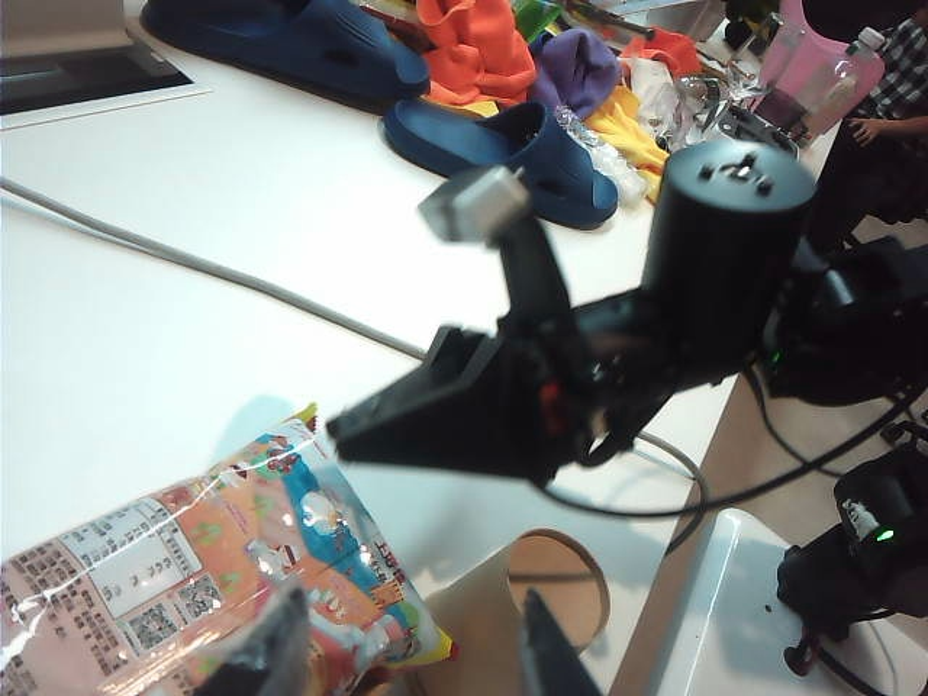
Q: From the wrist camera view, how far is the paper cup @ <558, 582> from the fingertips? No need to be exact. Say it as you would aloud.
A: two hundred nineteen millimetres
